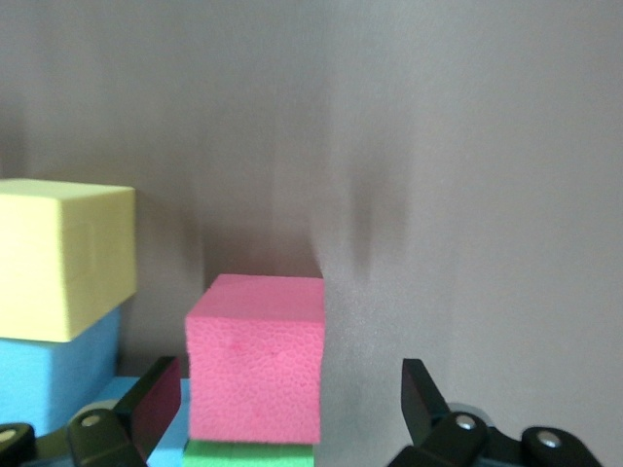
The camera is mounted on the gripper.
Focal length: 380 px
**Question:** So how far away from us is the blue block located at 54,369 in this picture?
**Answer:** Close to 0.159 meters.

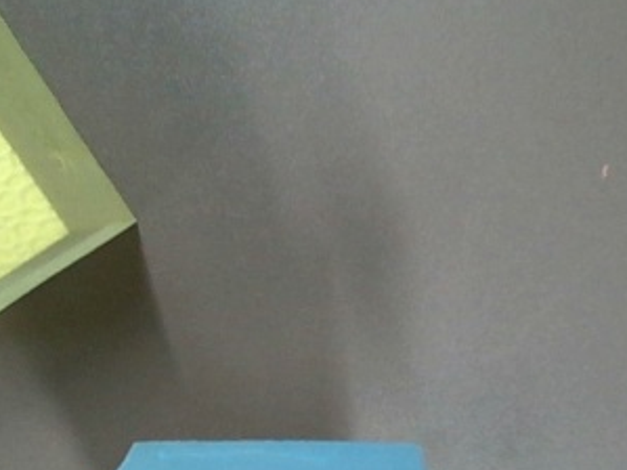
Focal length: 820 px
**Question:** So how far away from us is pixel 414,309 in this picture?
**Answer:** Close to 0.211 meters.

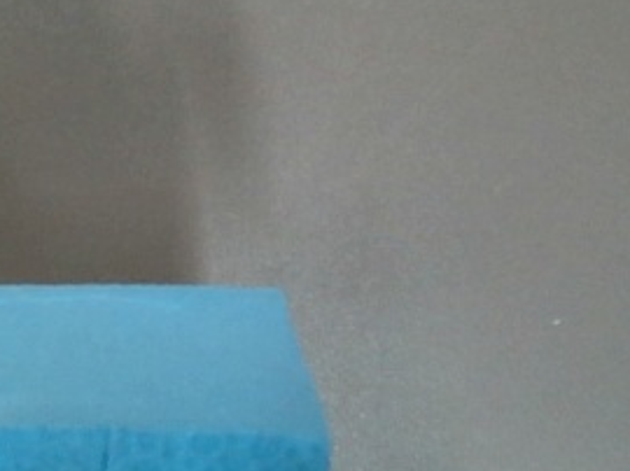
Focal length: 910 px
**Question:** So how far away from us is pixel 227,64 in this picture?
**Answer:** Close to 0.208 meters.

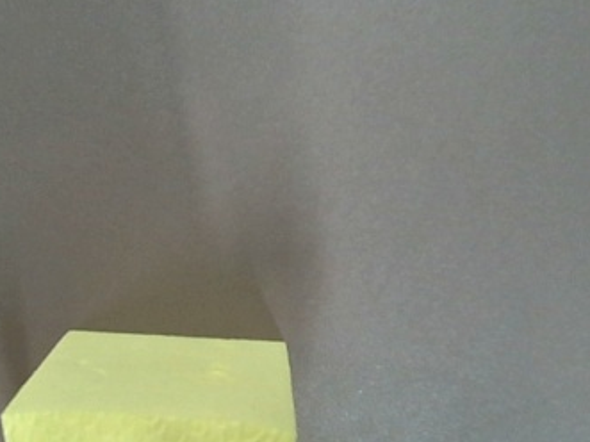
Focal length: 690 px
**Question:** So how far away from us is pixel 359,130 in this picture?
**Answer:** Close to 0.189 meters.

